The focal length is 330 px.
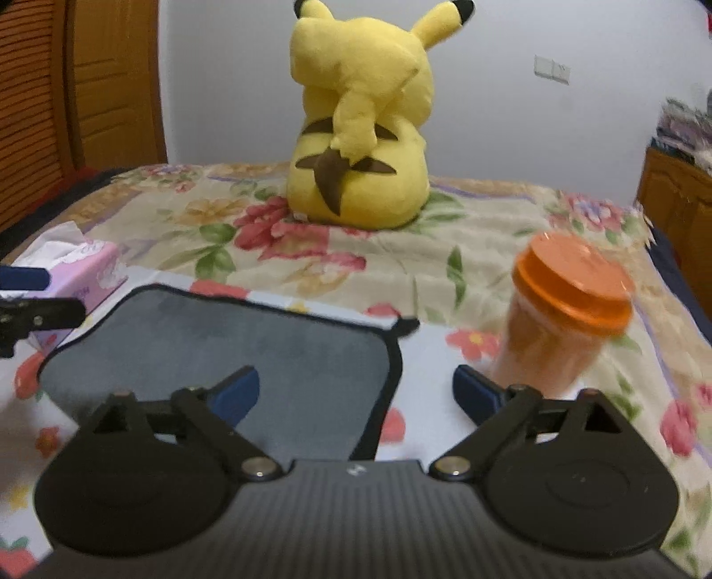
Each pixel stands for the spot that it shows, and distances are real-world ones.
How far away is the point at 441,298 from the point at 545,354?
211 millimetres

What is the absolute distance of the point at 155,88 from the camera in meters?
1.275

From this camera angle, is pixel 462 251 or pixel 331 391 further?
pixel 462 251

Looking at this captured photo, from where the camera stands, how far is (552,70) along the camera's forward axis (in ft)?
3.249

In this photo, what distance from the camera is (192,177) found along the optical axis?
72.4 cm

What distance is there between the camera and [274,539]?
37mm

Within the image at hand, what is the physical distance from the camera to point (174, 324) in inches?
10.92

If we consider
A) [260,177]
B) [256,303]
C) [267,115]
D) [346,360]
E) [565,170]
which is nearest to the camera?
[346,360]

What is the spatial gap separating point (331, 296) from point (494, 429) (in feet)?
1.020

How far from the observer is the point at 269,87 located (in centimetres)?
129.8

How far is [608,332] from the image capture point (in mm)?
134

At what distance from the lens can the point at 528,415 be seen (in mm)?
73

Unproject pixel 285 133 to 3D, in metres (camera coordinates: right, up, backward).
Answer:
(-0.353, 0.760, -1.427)

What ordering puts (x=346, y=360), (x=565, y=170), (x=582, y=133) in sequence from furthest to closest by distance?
(x=565, y=170) > (x=582, y=133) > (x=346, y=360)

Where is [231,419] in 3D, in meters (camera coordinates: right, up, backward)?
(-0.046, -0.046, -0.106)

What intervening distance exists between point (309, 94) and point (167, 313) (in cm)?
39.3

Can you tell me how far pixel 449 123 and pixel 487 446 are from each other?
1469 millimetres

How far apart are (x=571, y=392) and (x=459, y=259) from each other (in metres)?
0.247

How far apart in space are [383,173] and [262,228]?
0.665 ft

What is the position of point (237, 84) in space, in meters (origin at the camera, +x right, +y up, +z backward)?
(-0.596, 1.020, -1.304)

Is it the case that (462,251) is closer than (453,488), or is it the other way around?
(453,488)

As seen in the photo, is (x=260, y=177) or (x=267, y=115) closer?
(x=260, y=177)

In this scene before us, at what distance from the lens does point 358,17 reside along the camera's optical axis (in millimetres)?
1044
